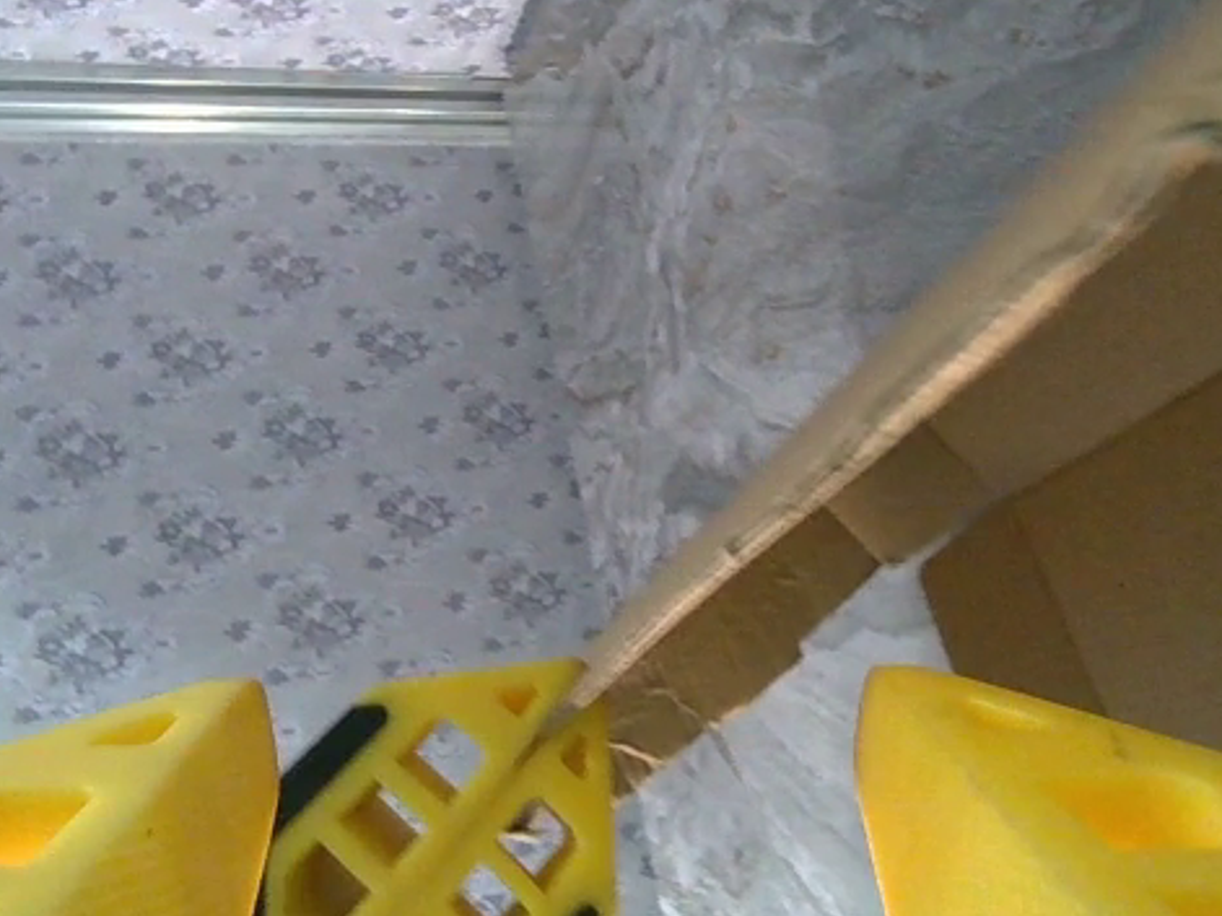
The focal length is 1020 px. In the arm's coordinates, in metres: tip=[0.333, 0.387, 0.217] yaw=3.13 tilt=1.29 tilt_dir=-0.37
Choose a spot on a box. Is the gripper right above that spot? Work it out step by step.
Box: at (1127, 406)
Spot straight below the gripper: right of the image
Error right in the image ≈ -0.110 m
Error up in the image ≈ 0.002 m
Image right, in the arm's axes = (cos(yaw), sin(yaw)) = (cos(3.13), sin(3.13)) = (-1.000, 0.012)
Image up, in the arm's axes = (-sin(yaw), cos(yaw)) = (-0.012, -1.000)
Move = error right × image right + error up × image up = -0.110 × (-1.000, 0.012) + 0.002 × (-0.012, -1.000) = (0.110, -0.003) m
Target = tip + move = (0.333, 0.387) + (0.110, -0.003) = (0.443, 0.384) m
Length of the move = √(0.110² + (-0.003)²) = 0.110 m
Lined up (within 0.02 m)? 0.110 ≥ 0.02, so no
